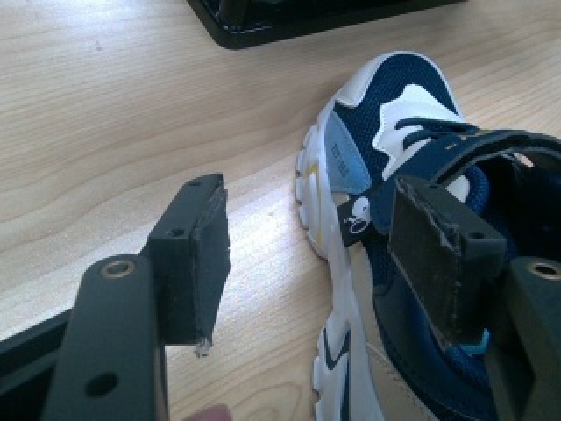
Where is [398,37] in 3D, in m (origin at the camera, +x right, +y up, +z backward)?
(0.093, 0.135, -0.296)

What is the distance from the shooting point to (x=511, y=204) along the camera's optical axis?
0.477ft

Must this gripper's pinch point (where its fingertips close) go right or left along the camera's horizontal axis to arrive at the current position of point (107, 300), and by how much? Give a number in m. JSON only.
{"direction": "left", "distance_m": 0.036}

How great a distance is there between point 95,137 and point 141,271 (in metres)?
0.143

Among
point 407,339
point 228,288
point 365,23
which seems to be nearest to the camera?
point 407,339

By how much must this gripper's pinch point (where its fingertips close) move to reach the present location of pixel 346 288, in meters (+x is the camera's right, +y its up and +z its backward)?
(0.020, -0.036, -0.044)

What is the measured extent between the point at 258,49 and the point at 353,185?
0.136 m

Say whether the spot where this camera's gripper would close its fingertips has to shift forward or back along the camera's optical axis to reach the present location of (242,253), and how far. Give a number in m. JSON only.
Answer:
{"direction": "forward", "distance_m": 0.076}

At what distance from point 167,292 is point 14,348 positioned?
27mm

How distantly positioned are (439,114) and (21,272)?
196mm

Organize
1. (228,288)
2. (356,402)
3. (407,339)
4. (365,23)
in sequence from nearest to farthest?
(407,339)
(356,402)
(228,288)
(365,23)

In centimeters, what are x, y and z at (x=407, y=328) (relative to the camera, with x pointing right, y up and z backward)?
(3.5, -3.2, -10.3)

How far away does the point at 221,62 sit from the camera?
23.6 centimetres

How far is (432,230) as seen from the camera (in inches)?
3.21

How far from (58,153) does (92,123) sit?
0.076ft

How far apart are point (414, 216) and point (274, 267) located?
10.4 centimetres

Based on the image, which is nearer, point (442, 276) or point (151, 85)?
point (442, 276)

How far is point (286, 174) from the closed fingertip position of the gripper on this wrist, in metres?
0.104

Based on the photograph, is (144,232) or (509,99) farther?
(509,99)

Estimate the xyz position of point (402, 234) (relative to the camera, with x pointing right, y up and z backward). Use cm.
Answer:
(3.1, -0.6, -9.7)

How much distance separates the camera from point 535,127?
0.289m

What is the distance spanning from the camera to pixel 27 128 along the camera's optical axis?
18.4cm

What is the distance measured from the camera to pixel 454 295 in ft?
0.244

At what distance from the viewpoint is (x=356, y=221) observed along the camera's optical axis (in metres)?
0.142

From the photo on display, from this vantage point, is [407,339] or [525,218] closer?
[407,339]

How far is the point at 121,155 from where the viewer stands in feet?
0.624

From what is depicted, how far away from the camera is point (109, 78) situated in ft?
0.686
